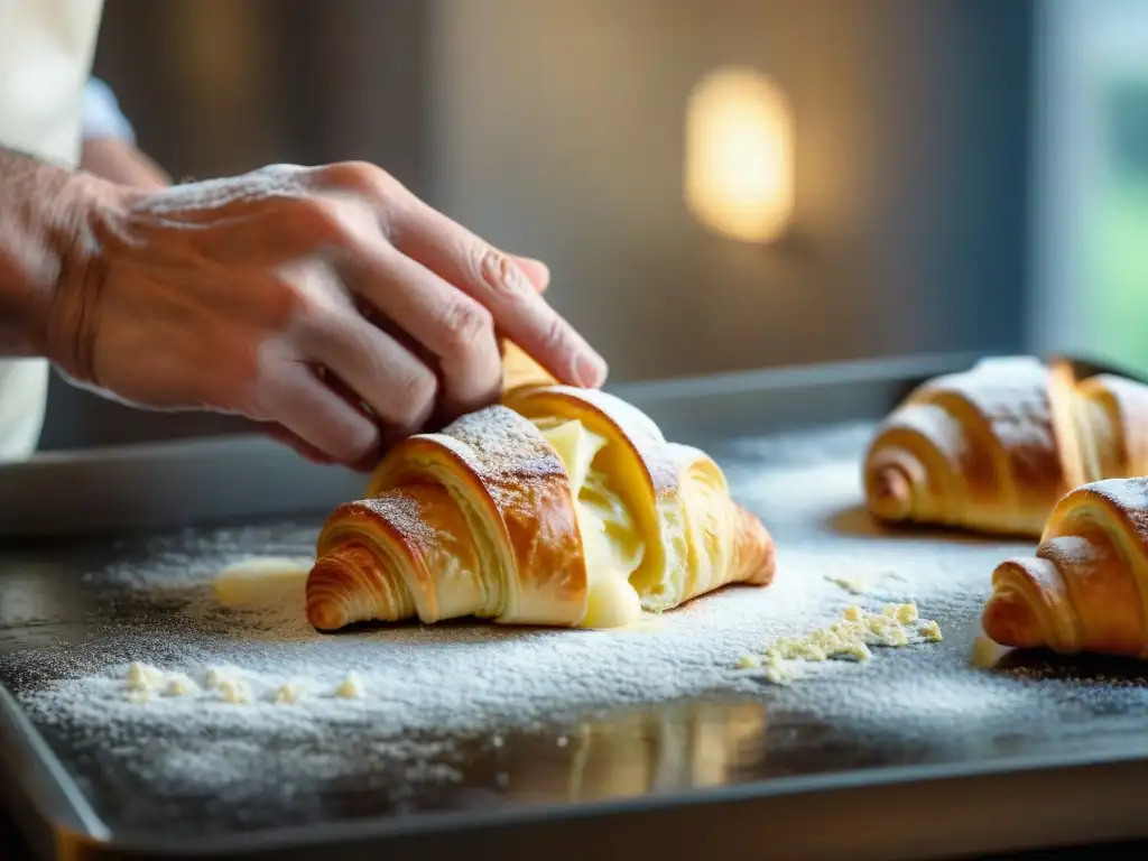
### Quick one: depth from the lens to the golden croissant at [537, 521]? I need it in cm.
69.8

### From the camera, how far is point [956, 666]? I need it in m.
0.666

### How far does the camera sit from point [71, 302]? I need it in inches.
30.0

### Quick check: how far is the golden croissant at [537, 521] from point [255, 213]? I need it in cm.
13.6

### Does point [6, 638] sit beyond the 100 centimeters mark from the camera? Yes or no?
no

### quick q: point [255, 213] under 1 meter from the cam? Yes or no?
yes

